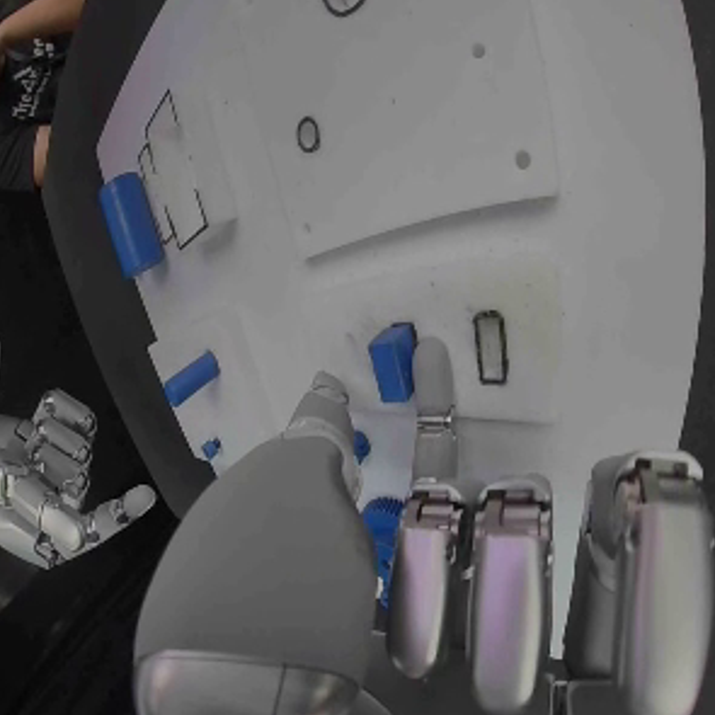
How far into the scene is the spot at (132, 359), counting from the camera? Round it. Approx. 0.38 metres.
What depth does the camera see the spot at (214, 173) at? Round it. Approx. 0.16 metres.
I'd like to know the distance between the spot at (570, 413) and the spot at (132, 359). Round it. Approx. 0.47 metres.
How far is the spot at (136, 541) from me, looking through this camera? Round it. Approx. 1.01 metres.
Tell me which of the spot at (541, 180) and the spot at (570, 413) is more distant from the lens. The spot at (570, 413).
Range to the spot at (393, 468)? Round it. Approx. 0.18 metres.
Give me the range from the camera to the spot at (241, 190). Round it. Approx. 0.17 metres.
